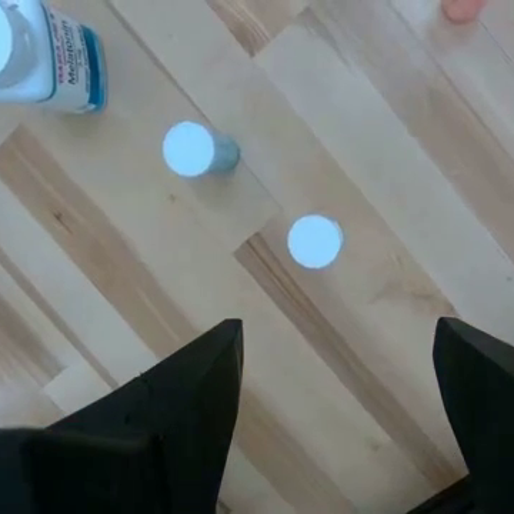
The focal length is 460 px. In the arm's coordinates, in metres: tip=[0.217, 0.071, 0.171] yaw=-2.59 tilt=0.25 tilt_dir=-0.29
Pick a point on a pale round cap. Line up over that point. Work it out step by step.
Pale round cap: at (316, 234)
Where the gripper would land: (367, 241)
Gap right in the image ≈ -0.024 m
Gap up in the image ≈ 0.011 m
Image right, in the arm's axes = (cos(yaw), sin(yaw)) = (cos(-2.59), sin(-2.59)) = (-0.852, -0.524)
Image up, in the arm's axes = (-sin(yaw), cos(yaw)) = (0.524, -0.852)
Move = gap right * image right + gap up * image up = -0.024 * (-0.852, -0.524) + 0.011 * (0.524, -0.852) = (0.026, 0.003) m
Target = tip + move = (0.217, 0.071) + (0.026, 0.003) = (0.243, 0.074) m
Distance to move = sqrt(0.026^2 + 0.003^2) = 0.026 m
Lined up before the move (within 0.02 m)? 0.026 >= 0.02, so no
